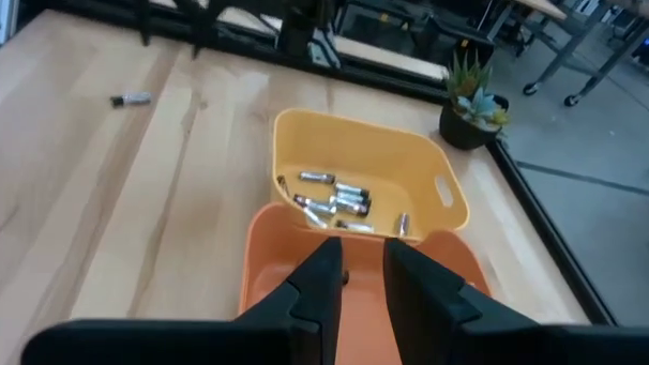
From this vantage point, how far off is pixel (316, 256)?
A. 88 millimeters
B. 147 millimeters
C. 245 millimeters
A. 88 millimeters
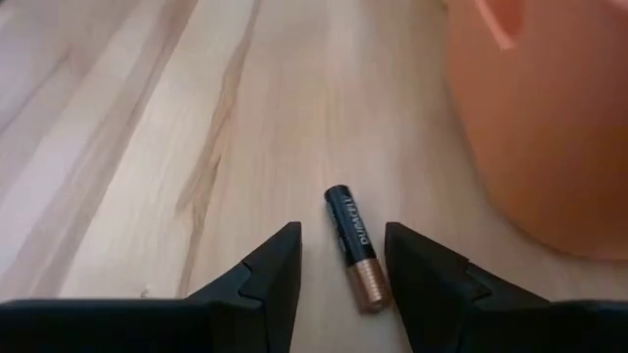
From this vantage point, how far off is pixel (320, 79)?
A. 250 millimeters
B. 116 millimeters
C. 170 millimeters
C. 170 millimeters
